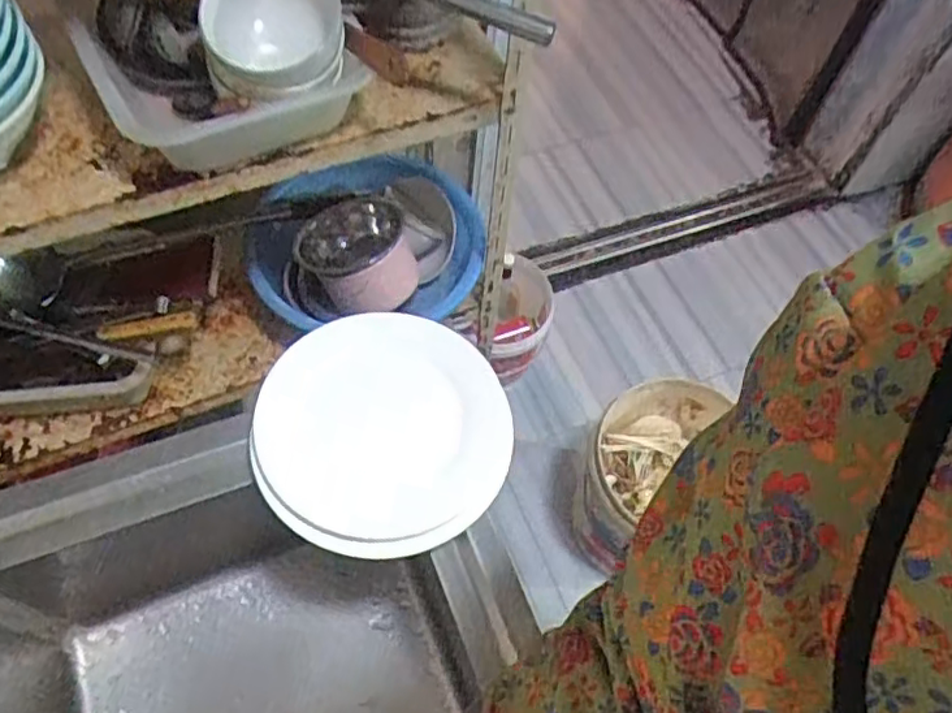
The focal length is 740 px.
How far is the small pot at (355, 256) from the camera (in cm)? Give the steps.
Edges: (293, 256), (415, 256)
Physical span ≈ 16.9 cm
Span in the image = 415 − 293 = 122 px
Distance = focal length × physical span / span in the image = 740 × 16.9 / 122 = 102.5 cm
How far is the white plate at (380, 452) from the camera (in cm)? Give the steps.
Edges: (248, 437), (514, 437)
Physical span ≈ 26.1 cm
Span in the image = 514 − 248 = 266 px
Distance = focal length × physical span / span in the image = 740 × 26.1 / 266 = 72.6 cm
